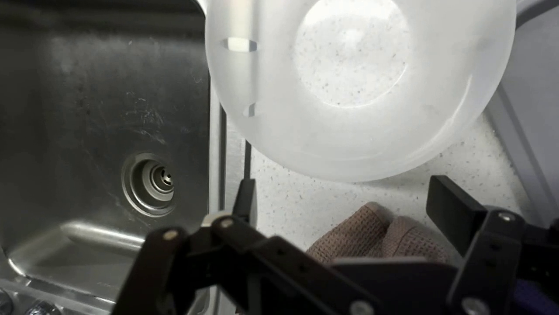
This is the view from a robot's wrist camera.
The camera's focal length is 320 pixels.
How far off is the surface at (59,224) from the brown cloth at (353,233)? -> 0.551 m
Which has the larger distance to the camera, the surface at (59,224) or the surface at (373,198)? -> The surface at (59,224)
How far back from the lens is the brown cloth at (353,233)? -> 0.303 m
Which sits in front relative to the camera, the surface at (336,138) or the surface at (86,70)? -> The surface at (336,138)
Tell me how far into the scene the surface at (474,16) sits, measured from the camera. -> 0.218 m
